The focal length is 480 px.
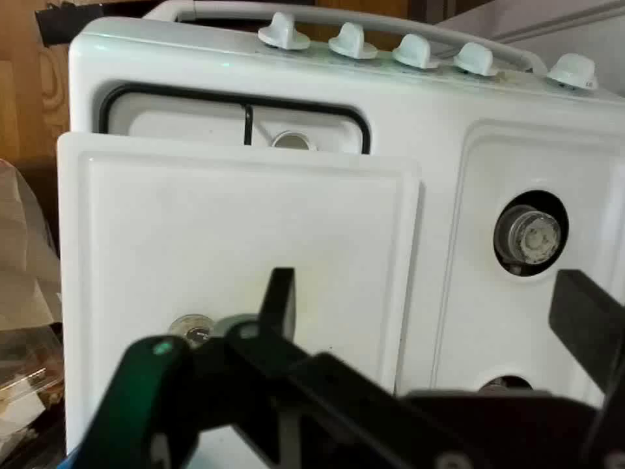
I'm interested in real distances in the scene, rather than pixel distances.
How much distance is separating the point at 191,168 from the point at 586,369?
31.1cm

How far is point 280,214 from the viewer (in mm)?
400

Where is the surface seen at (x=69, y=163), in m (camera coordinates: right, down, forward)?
(-0.175, -0.052, 0.354)

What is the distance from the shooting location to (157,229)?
14.96 inches

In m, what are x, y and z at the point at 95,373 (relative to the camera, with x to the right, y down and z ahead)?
(-0.175, 0.113, 0.393)

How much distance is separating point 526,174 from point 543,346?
0.227 metres

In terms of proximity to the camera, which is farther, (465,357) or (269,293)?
(465,357)

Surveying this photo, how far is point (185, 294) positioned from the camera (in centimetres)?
39.4

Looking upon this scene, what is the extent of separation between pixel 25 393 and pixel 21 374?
42 mm

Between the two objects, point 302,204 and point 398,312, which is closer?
point 302,204

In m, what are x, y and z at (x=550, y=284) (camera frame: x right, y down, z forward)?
(0.276, 0.058, 0.541)

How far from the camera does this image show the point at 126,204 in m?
0.372

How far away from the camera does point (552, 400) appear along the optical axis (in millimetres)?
93

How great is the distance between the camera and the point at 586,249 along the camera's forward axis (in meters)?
0.522

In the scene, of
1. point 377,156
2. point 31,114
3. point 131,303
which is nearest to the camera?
point 131,303

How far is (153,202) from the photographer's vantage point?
1.232 feet

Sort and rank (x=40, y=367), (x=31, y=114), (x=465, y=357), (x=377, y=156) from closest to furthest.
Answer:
(x=377, y=156) < (x=465, y=357) < (x=40, y=367) < (x=31, y=114)

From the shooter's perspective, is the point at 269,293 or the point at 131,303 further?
the point at 131,303

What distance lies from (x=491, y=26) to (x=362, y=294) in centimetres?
55.3

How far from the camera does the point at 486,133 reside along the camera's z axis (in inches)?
17.61

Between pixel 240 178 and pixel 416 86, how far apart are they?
0.566 feet

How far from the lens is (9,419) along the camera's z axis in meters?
1.066

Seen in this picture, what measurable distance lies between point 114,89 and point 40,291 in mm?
758
